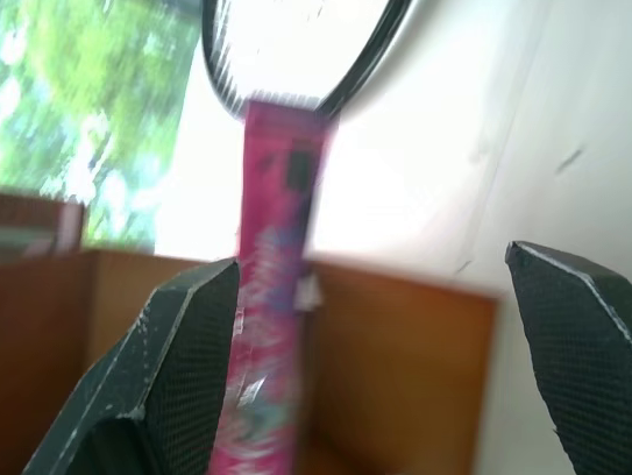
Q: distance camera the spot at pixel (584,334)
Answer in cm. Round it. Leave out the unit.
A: 7
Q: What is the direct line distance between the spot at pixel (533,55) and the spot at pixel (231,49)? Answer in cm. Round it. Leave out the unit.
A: 28
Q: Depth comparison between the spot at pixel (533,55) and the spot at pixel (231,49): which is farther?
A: spot at pixel (231,49)
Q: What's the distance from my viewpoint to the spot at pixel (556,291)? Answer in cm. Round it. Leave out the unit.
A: 8
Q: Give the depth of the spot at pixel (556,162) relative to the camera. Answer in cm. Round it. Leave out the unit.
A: 26
